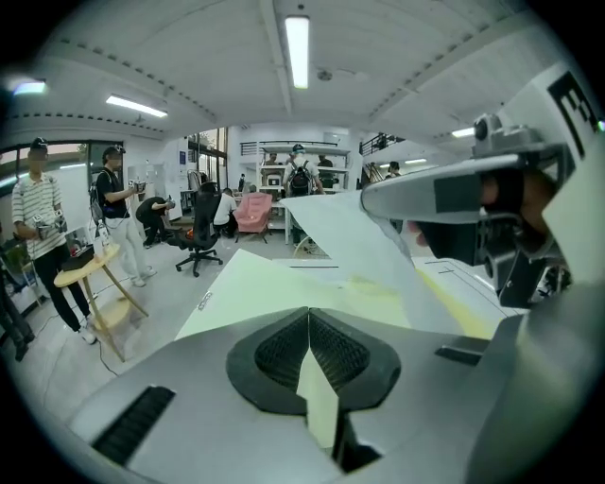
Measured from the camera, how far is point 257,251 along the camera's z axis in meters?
2.227

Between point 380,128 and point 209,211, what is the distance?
12.939ft

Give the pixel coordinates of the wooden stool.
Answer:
(95,269)

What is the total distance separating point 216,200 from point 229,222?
1247 millimetres

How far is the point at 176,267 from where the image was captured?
1564mm

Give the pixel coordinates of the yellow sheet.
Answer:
(285, 285)

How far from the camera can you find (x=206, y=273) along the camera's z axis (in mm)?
1560

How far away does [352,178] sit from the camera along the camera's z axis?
9.683 ft

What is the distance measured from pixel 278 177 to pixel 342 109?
209.4 cm

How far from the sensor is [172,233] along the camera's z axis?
53.29 inches

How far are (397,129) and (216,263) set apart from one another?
469.5 centimetres

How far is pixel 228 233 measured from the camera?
2.678m

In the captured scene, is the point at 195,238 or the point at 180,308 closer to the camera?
the point at 180,308

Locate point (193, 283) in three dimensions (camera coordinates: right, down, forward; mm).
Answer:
(-1287, 511, 1366)

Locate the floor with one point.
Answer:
[165, 288]

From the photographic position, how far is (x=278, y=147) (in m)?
2.513

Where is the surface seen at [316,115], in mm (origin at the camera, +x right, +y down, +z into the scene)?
(266, -2820, 2647)

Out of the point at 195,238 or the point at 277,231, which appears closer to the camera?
the point at 195,238

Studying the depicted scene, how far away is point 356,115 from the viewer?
2.556 m
